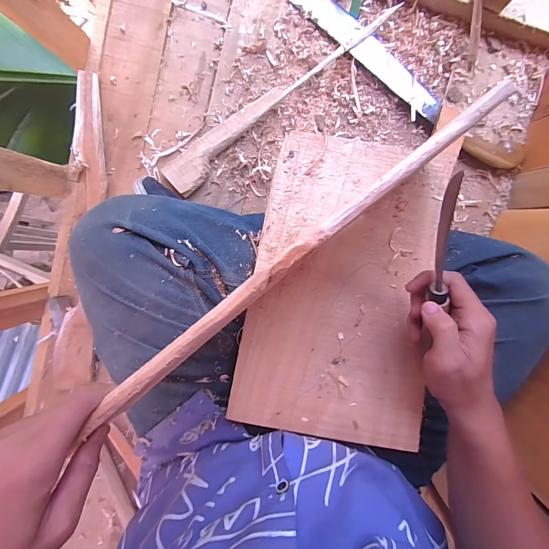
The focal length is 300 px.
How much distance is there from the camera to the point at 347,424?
323 millimetres

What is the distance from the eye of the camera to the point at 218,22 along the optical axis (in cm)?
45.6

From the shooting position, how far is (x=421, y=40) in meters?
0.446

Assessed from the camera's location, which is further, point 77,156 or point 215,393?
point 77,156

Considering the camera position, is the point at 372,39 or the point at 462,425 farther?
the point at 372,39

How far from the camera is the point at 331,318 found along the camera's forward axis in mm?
331

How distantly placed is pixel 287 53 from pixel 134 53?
23.5cm

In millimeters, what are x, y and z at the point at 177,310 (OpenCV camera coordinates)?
(-95, 35, 315)

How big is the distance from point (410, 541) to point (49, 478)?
0.288 metres

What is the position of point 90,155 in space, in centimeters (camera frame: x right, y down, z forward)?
(-27.9, -18.4, 48.2)

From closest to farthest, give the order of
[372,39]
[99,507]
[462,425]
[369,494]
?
[462,425] < [369,494] < [372,39] < [99,507]

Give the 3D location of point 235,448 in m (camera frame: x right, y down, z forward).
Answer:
(-0.038, 0.184, 0.340)

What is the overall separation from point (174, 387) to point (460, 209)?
49.7 cm

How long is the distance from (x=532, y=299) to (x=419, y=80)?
37.4cm

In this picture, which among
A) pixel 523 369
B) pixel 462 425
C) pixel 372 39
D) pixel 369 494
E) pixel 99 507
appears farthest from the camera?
pixel 99 507

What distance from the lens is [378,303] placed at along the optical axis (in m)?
0.328

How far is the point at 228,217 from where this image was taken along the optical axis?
37.9 centimetres

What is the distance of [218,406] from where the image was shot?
1.185 ft

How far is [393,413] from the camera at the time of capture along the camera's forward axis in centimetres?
31.9

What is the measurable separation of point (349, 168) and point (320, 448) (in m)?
0.299

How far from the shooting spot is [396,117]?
18.55 inches

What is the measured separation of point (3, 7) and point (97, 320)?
0.362 meters

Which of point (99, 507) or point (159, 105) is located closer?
point (159, 105)
